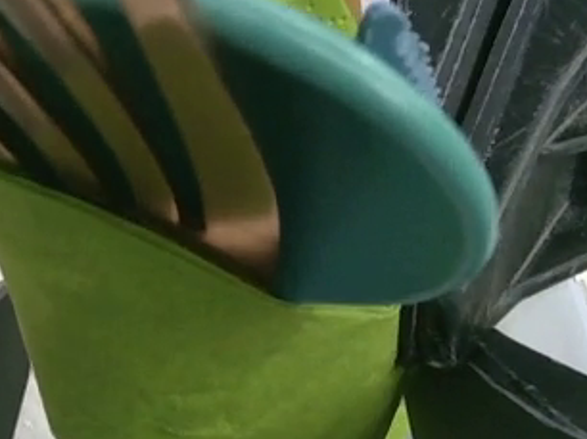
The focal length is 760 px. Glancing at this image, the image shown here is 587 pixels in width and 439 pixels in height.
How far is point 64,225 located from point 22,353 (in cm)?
8.8

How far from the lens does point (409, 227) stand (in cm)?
6.6

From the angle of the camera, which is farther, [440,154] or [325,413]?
[325,413]

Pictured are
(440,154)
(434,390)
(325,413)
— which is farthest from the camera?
(434,390)

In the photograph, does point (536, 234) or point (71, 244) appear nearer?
point (71, 244)

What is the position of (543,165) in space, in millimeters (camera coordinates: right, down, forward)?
(40, -9, 125)

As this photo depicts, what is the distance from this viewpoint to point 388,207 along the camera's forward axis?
2.52 inches

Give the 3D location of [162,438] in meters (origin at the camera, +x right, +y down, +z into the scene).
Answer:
(-0.014, 0.023, 0.081)

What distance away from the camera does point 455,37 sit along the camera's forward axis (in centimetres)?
12.0

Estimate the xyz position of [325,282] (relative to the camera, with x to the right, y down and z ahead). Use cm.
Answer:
(0.3, 0.6, 7.2)

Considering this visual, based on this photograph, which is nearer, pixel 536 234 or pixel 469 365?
pixel 469 365

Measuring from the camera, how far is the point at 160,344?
7.1 centimetres

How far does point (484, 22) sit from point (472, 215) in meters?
0.066

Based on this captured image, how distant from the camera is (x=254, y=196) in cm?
6.2

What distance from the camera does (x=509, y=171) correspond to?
0.106 m

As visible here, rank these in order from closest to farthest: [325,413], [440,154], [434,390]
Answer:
[440,154], [325,413], [434,390]

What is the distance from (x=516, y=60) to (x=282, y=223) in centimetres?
6.4

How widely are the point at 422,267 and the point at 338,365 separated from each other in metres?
0.022

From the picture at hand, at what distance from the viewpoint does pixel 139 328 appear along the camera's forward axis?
0.227ft

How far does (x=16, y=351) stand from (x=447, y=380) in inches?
3.01

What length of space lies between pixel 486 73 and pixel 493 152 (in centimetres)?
1.5

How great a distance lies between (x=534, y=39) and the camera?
0.376 ft

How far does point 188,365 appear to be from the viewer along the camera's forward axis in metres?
0.074
